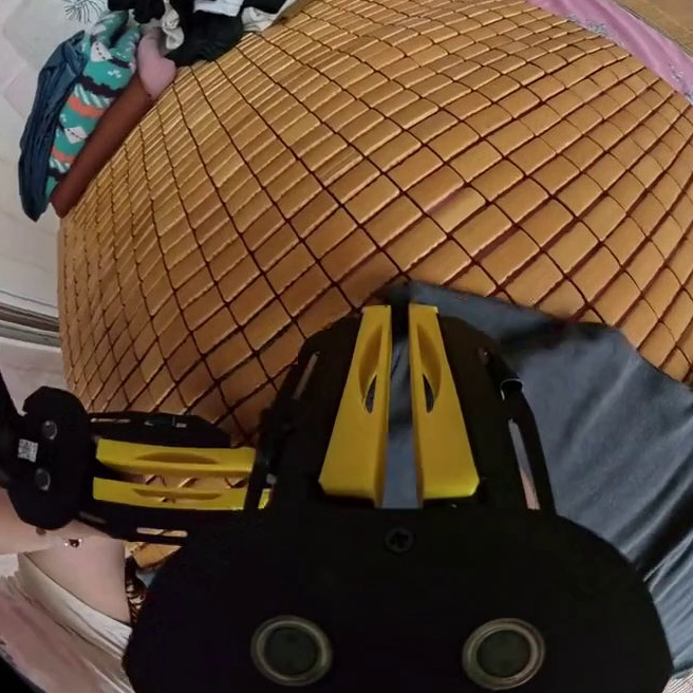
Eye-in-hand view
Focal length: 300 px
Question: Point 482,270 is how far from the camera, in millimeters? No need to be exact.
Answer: Looks like 174 mm.

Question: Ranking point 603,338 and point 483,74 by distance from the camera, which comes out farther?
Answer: Point 483,74, I'd say.

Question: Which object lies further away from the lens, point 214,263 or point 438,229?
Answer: Point 214,263 is further.

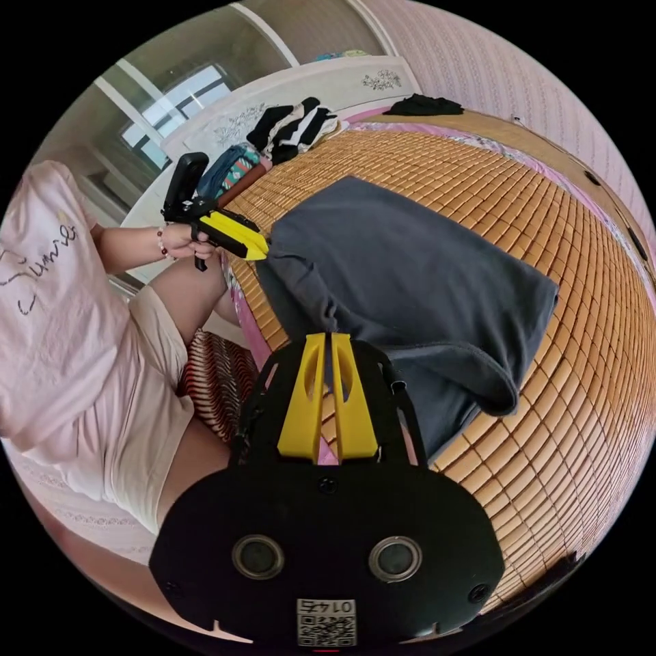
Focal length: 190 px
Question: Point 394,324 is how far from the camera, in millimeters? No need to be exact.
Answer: Looks like 223 mm.

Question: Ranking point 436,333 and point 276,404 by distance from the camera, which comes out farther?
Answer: Point 436,333, I'd say.

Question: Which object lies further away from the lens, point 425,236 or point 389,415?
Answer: Point 425,236 is further.

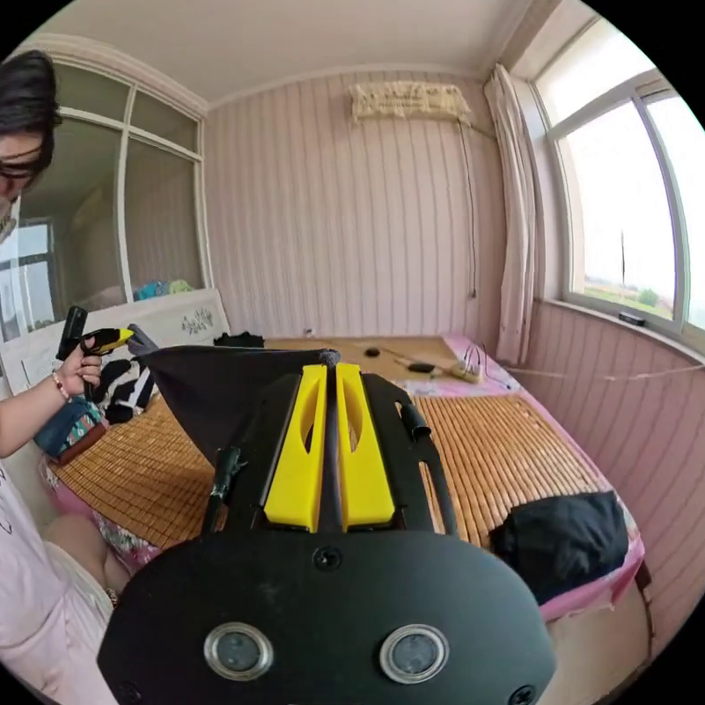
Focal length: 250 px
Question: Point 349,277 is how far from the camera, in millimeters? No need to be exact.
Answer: Looks like 2156 mm.

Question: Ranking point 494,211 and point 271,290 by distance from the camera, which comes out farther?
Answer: Point 271,290, I'd say.

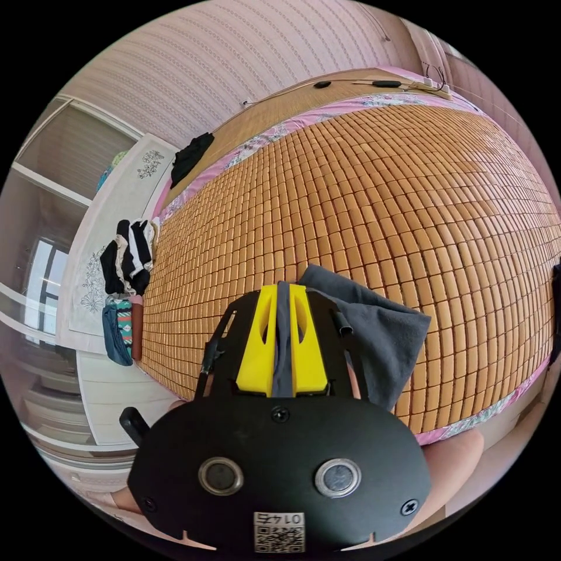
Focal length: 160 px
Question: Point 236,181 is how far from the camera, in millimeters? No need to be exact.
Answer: Looks like 525 mm.

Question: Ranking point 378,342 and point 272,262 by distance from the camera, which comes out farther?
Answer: Point 272,262, I'd say.

